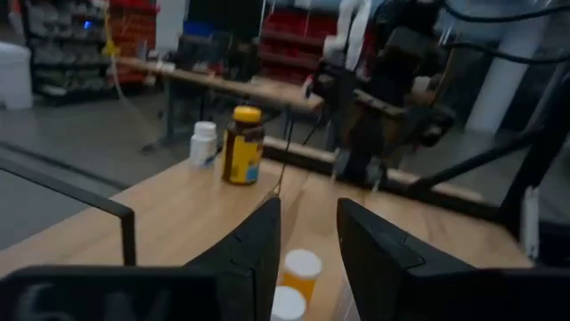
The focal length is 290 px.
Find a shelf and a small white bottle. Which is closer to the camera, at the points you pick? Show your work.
Shelf: at (80, 193), depth ~ 19.5 cm
Small white bottle: at (204, 142), depth ~ 56.6 cm
Depths: 19.5 < 56.6
Answer: shelf
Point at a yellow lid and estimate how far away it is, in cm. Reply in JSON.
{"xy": [247, 114], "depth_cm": 50.9}
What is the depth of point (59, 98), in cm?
358.5
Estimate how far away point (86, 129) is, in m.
2.997
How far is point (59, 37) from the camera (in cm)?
353.4
